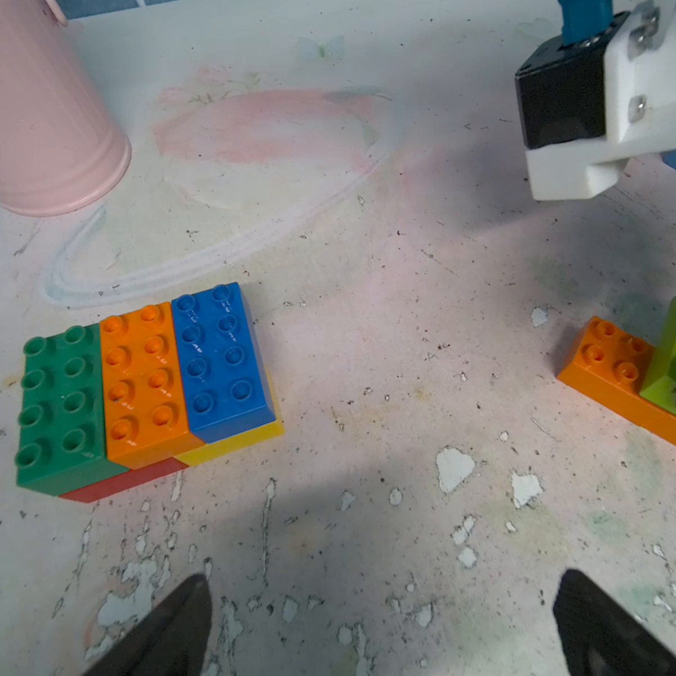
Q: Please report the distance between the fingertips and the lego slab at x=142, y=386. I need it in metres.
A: 0.129 m
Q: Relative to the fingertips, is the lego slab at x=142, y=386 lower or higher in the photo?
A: higher
